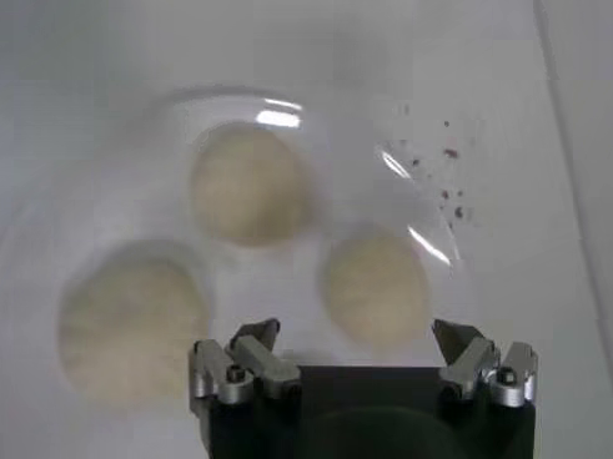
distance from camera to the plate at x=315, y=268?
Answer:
30.8 cm
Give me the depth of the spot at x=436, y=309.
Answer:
33.0 cm
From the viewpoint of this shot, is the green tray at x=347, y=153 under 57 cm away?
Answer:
I can't answer that: there isn't a green tray in the photo.
